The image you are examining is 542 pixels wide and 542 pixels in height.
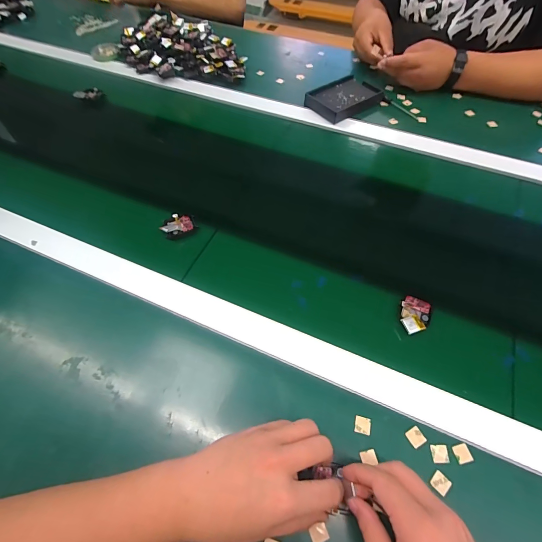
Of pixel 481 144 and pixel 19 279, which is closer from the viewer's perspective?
pixel 19 279

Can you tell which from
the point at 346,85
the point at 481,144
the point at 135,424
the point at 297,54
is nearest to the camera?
the point at 135,424

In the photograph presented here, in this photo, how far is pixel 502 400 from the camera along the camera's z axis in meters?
0.341

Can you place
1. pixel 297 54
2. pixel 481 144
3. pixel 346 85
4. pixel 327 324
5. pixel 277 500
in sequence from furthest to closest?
pixel 297 54, pixel 346 85, pixel 481 144, pixel 327 324, pixel 277 500

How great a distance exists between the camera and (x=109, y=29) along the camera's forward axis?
80.7 centimetres

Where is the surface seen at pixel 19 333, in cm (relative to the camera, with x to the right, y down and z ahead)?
(-30.5, 7.6, 38.0)

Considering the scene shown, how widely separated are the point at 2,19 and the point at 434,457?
1.296 metres

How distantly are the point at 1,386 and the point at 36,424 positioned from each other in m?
0.067

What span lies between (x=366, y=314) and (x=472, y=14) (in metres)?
0.716

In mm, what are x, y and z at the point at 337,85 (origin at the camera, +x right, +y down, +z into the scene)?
(138, -383, 647)

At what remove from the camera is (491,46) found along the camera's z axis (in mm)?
686

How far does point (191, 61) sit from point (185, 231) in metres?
0.465

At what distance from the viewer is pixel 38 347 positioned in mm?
374

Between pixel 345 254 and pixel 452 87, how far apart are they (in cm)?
48.6

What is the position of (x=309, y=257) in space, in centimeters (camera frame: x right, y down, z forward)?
(12.6, -4.5, 102.0)

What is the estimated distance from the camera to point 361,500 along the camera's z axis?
0.267 metres

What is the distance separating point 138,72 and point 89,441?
72.7 cm

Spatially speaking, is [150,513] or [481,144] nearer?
[150,513]

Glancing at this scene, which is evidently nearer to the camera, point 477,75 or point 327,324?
point 327,324

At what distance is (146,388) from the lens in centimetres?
35.4

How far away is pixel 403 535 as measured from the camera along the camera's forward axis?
0.698 feet

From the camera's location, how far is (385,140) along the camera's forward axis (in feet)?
1.886

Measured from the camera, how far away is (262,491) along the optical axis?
23.4 cm
